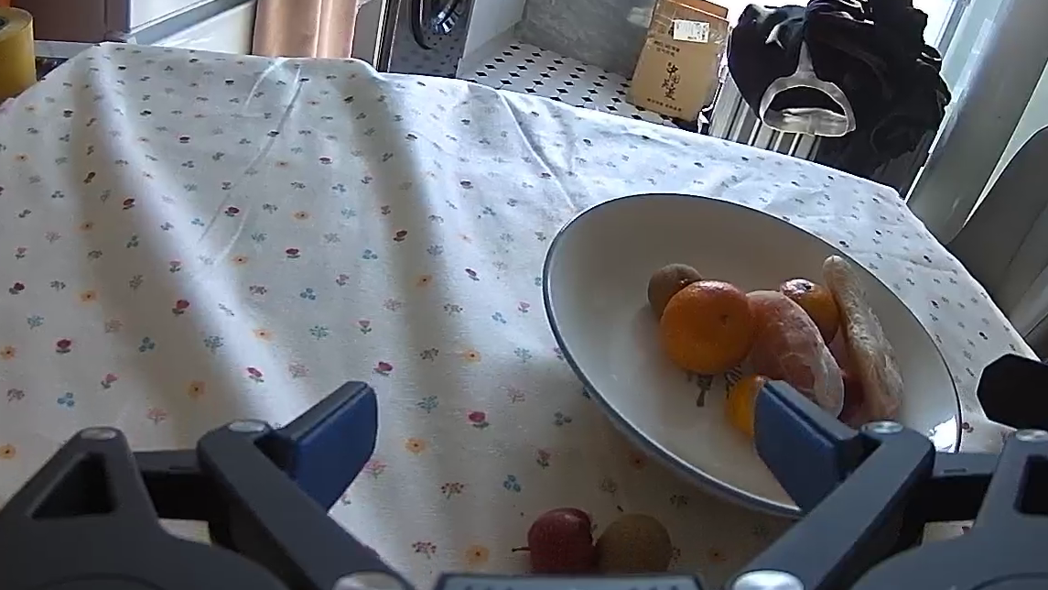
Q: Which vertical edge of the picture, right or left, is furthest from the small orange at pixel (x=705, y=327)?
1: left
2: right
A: 1
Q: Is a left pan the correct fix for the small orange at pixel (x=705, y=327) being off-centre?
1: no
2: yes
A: 1
